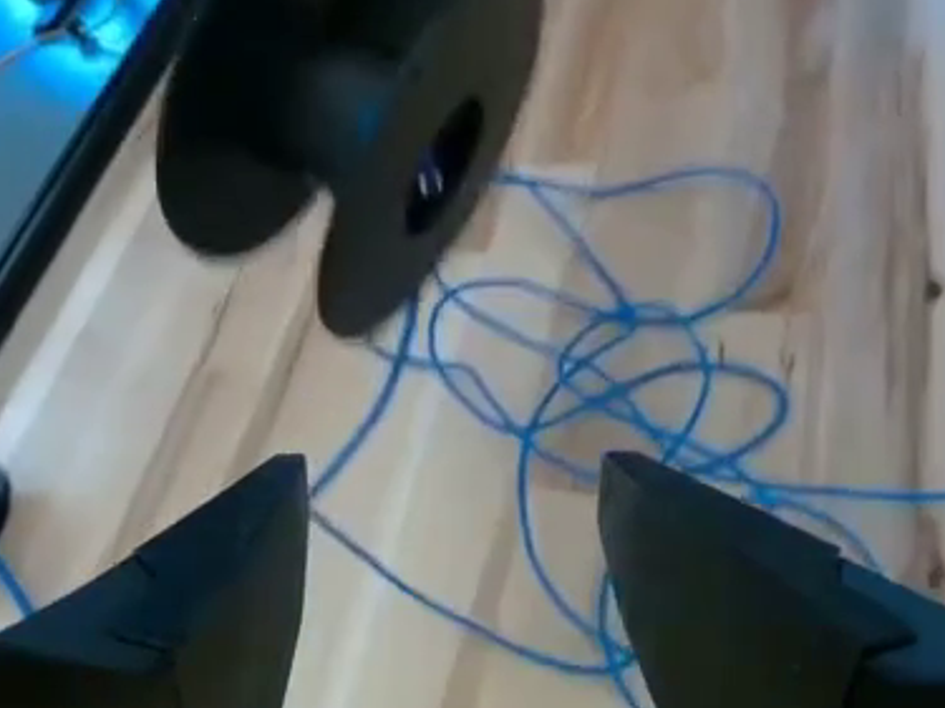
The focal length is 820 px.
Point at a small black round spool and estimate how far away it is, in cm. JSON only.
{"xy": [354, 122], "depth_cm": 12.5}
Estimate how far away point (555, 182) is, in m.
0.379
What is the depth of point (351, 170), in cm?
12.2
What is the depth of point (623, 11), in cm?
42.7
